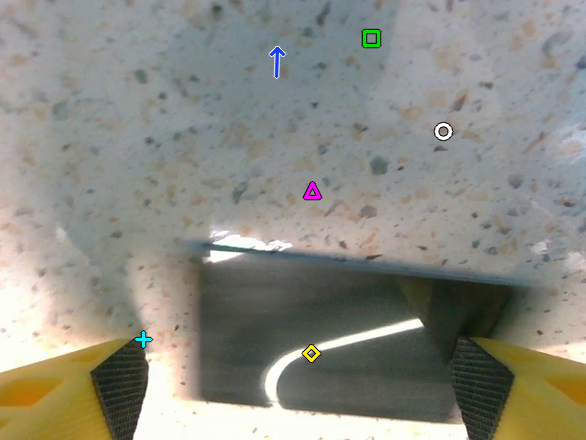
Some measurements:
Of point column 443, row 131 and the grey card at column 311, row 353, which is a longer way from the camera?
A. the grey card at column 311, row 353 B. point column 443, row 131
A.
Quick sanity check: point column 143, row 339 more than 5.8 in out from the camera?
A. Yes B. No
B.
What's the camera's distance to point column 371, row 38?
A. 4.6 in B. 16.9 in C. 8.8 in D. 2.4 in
D.
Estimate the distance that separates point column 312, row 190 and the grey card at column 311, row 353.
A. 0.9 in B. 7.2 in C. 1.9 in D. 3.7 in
C.
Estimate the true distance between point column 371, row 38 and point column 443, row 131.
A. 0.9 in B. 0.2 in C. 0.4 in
A.
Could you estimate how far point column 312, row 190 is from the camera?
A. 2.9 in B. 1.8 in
A.
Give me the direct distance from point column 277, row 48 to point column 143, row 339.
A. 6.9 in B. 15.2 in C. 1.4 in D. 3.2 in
D.
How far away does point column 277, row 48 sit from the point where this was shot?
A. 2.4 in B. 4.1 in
A.
